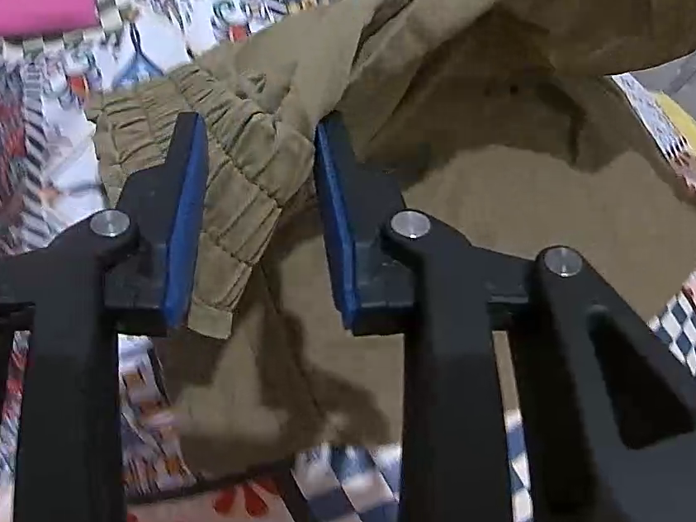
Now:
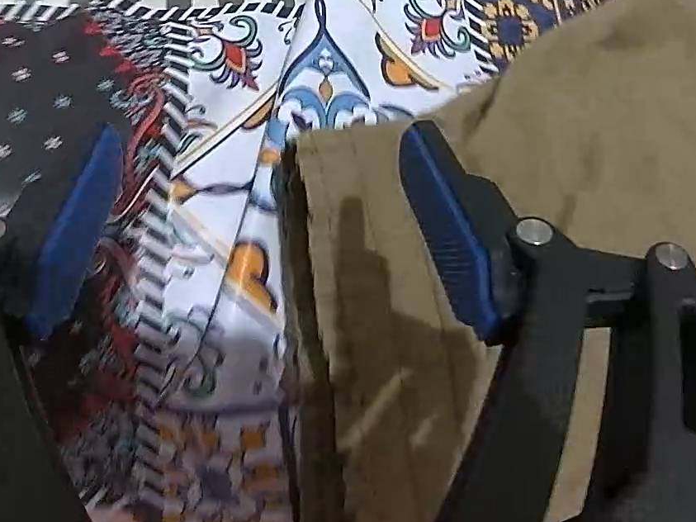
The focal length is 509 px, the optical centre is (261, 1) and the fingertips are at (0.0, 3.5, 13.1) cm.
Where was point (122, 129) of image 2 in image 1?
out of view
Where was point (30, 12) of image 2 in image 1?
out of view
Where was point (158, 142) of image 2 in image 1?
[25, 158]
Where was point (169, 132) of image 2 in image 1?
[33, 149]
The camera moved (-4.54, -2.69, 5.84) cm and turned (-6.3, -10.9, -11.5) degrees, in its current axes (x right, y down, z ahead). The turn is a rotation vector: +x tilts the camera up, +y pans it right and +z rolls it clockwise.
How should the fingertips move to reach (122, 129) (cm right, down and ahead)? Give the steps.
In image 1: out of view, so can't triangulate
Depth by eye ≈ 20.6 cm
Right of the camera ≈ -5.9 cm
Down from the camera ≈ 5.4 cm
Offset = (right, down, depth) − fingertips = (-5.9, 5.4, 20.6) − (0.0, 3.5, 13.1) = (-5.9, 1.9, 7.5) cm
Would the fingertips close on that exact spot? no
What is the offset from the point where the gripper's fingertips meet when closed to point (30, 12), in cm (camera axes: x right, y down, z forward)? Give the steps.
In image 1: out of view, so can't triangulate
Depth by eye ≈ 25.4 cm
Right of the camera ≈ -12.5 cm
Down from the camera ≈ 0.6 cm
Offset = (right, down, depth) − fingertips = (-12.5, 0.6, 25.4) − (0.0, 3.5, 13.1) = (-12.5, -2.9, 12.3) cm
Would the fingertips close on that exact spot? no
